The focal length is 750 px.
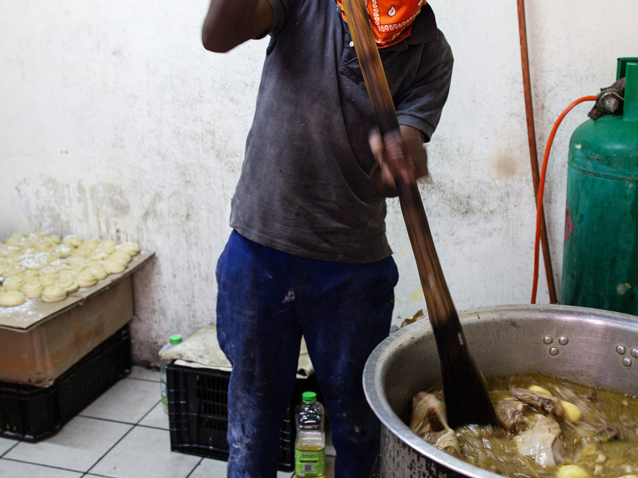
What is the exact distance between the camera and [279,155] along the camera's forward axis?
1874mm

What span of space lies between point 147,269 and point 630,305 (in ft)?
6.85

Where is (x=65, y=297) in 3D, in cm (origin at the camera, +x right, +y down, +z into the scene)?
(-97, 22, 299)

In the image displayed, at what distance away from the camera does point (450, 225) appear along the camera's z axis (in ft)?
9.53

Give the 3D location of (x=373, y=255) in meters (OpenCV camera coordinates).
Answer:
(0.15, 0.04, 2.00)

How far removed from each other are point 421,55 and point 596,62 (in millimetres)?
998

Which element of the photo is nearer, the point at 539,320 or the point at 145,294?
the point at 539,320

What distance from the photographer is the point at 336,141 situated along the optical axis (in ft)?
6.06

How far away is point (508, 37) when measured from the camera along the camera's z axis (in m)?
2.62

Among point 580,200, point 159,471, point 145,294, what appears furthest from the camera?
point 145,294

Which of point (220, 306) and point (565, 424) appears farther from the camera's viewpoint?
point (220, 306)

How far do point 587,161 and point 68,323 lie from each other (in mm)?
2043

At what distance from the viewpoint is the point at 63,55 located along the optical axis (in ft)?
10.7

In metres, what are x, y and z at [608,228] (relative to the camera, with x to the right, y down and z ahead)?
(0.87, -0.03, 2.20)

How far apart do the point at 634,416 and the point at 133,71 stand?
244cm

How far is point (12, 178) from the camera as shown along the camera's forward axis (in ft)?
11.6

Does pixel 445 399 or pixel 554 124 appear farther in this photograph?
pixel 554 124

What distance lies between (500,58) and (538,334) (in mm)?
1360

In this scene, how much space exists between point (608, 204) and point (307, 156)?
3.13 ft

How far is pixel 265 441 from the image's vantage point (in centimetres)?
217

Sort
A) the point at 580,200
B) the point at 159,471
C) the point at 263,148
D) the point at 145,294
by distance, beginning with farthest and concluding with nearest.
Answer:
the point at 145,294 → the point at 159,471 → the point at 580,200 → the point at 263,148

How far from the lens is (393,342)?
1468mm

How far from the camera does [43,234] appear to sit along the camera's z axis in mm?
3554
